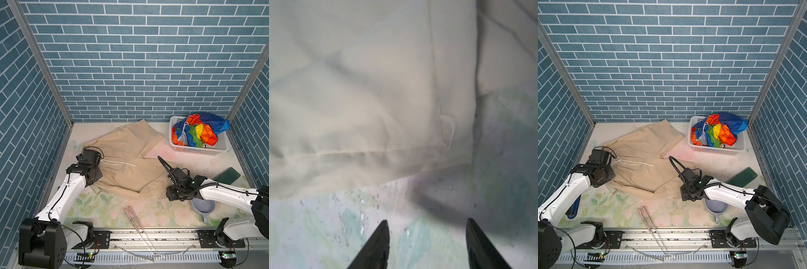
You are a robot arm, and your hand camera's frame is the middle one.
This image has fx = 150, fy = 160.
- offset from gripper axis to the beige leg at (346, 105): Left by 5 centimetres, up by 6 centimetres.
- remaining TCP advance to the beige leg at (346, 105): 4 centimetres.
